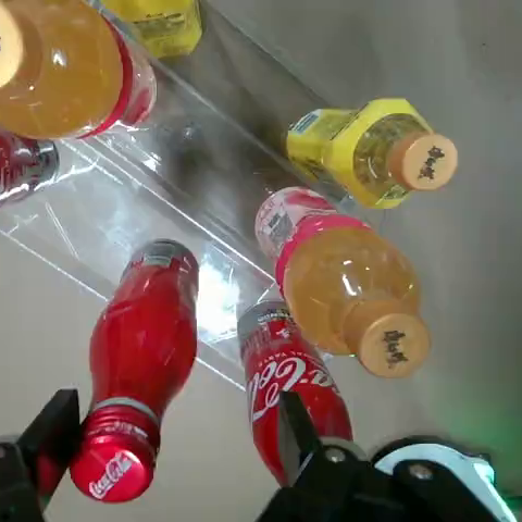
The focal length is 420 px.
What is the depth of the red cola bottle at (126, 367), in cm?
18.1
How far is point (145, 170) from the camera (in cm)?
42.8
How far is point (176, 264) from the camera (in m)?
0.260
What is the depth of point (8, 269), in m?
0.470
